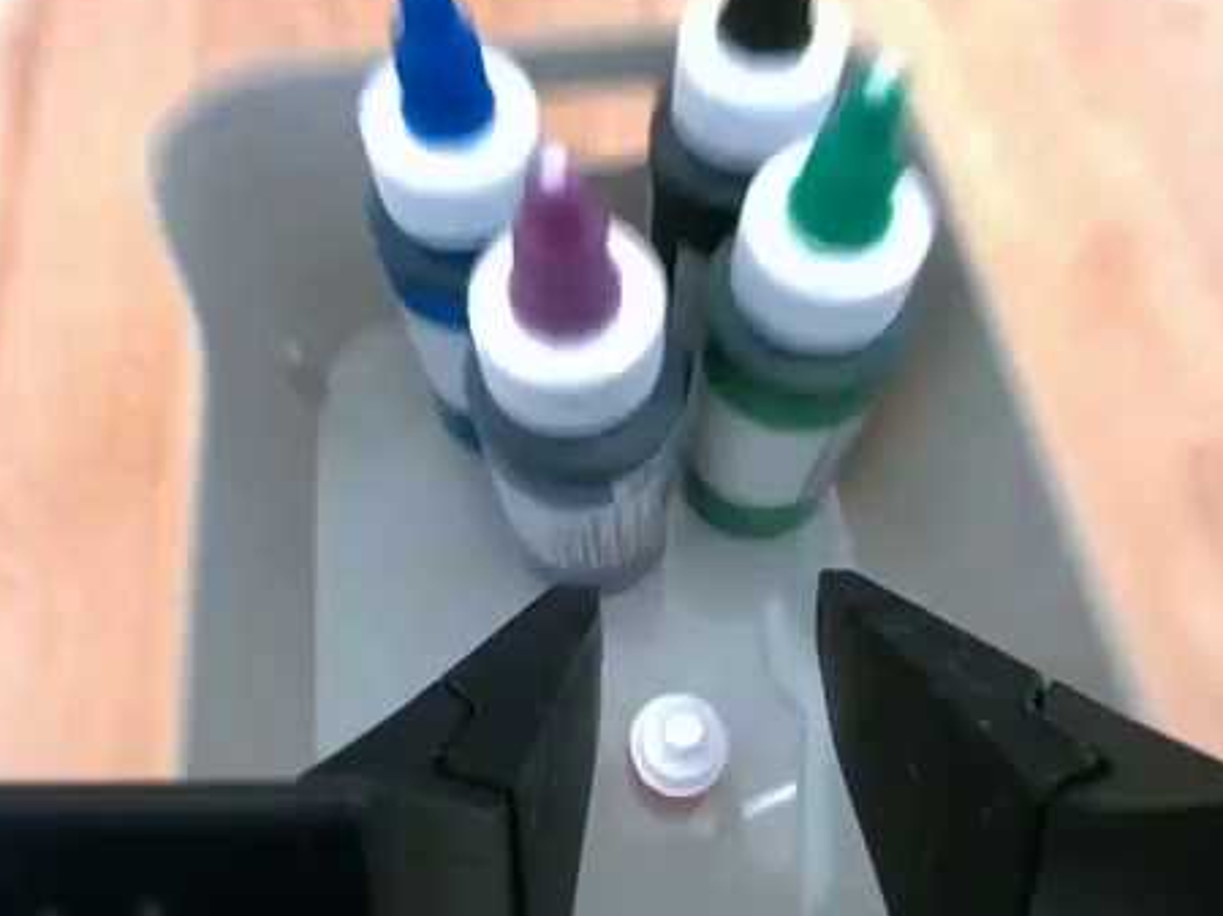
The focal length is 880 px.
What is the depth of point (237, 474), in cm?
16.8
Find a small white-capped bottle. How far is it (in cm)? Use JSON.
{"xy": [678, 748], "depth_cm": 17.7}
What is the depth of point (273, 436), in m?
0.189
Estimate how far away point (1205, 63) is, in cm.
27.6
